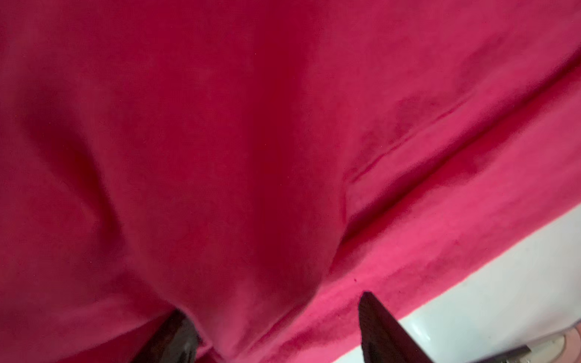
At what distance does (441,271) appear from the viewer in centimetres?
15.6

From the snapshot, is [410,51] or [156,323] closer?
[410,51]

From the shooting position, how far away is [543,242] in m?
0.196

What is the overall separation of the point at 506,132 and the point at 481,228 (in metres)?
0.066

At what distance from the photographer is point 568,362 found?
1.995ft

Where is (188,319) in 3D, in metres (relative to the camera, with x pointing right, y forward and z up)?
(-0.035, 0.086, -0.044)

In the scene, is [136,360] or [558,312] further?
[558,312]

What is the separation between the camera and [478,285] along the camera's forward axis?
0.665 ft

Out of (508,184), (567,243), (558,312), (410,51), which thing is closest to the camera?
(410,51)

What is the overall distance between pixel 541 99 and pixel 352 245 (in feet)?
0.266

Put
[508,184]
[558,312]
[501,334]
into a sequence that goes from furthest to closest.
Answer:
[558,312]
[501,334]
[508,184]

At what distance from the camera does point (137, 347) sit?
0.095m

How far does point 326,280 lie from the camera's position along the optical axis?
0.384 ft

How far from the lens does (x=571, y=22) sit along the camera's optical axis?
0.071m

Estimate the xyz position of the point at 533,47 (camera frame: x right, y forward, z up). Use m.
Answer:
(0.068, 0.072, 0.035)

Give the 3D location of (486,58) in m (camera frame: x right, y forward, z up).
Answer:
(0.053, 0.069, 0.032)

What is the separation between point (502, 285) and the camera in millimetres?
224

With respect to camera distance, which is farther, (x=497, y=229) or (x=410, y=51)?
(x=497, y=229)

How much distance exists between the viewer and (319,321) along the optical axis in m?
0.143

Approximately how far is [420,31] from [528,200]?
4.74 inches

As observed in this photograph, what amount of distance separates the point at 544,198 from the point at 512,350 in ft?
1.573

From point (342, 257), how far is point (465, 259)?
0.091 metres
